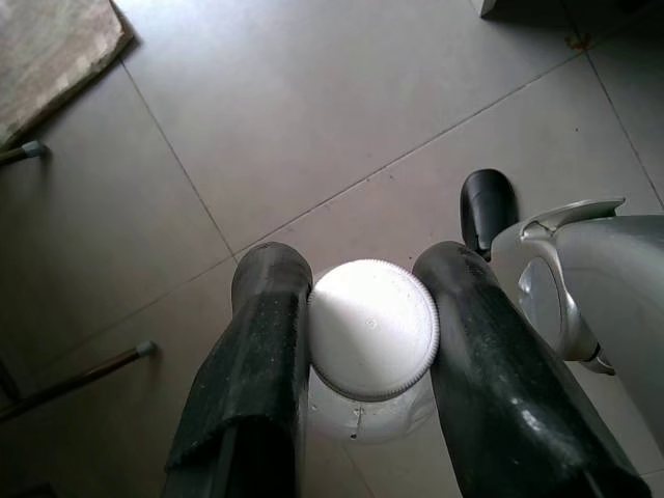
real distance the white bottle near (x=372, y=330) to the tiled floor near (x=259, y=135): 62.8 cm
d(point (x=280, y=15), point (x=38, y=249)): 67.9 cm
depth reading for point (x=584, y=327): 24.3 cm
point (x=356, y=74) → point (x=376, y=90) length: 3.8 cm
